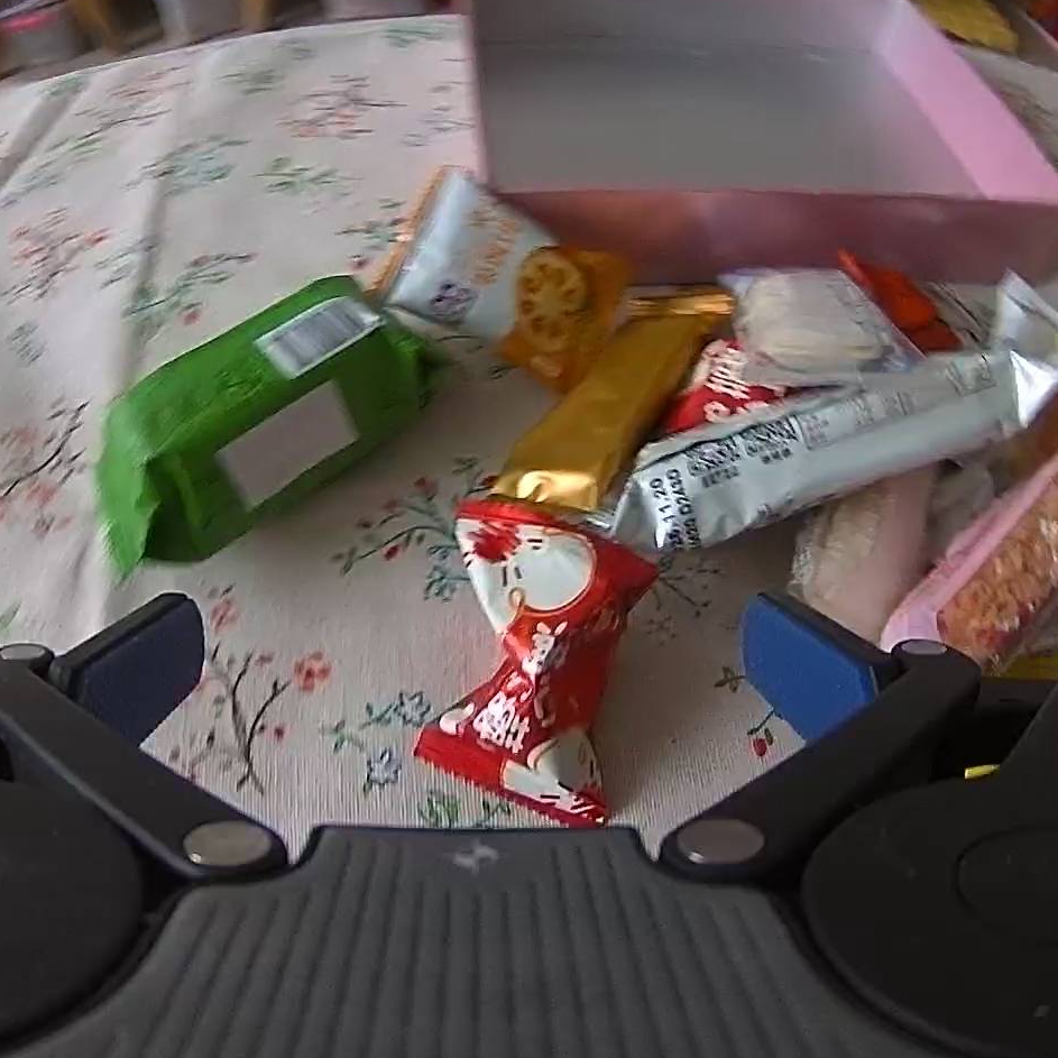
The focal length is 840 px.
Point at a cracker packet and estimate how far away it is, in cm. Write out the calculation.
Pixel: (469, 263)
Edge pixels: (405, 228), (607, 336)
Span in pixels = sqrt((607 - 405)**2 + (336 - 228)**2) = 229 px
Actual span ~ 7.2 cm
Distance from the camera = focal length * actual span / span in pixels = 840 * 7.2 / 229 = 26.4 cm
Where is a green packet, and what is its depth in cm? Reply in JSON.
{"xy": [251, 420], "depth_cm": 21.5}
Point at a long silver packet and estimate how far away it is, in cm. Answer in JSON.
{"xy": [718, 481], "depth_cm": 20.3}
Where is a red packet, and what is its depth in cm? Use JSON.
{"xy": [557, 587], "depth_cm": 18.9}
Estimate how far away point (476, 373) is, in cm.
27.2
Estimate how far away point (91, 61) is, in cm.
107.9
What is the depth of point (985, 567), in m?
0.17
